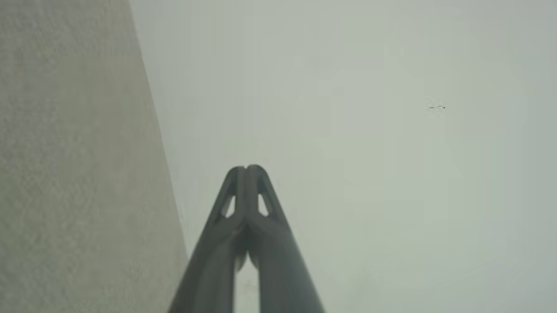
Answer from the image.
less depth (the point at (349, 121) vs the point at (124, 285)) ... The point at (124, 285)
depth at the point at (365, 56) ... 58.3 cm
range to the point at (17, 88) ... 16.7 cm
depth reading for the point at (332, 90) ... 61.8 cm
